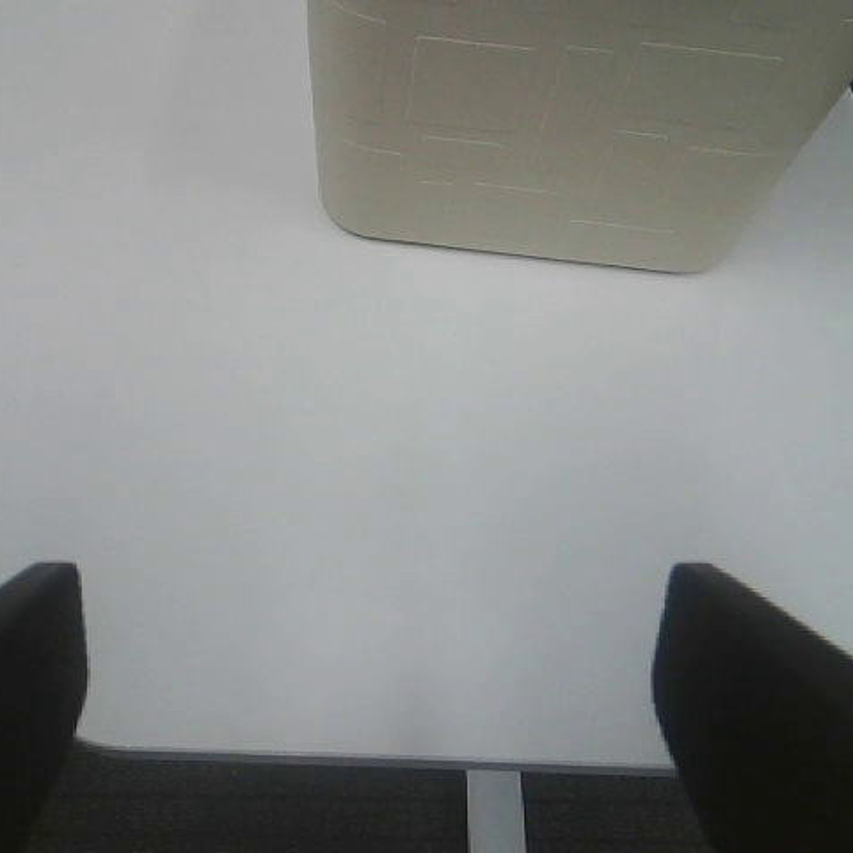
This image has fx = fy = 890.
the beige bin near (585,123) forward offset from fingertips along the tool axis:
29.4 cm
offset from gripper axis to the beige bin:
9.7 cm to the right, then 4.5 cm up
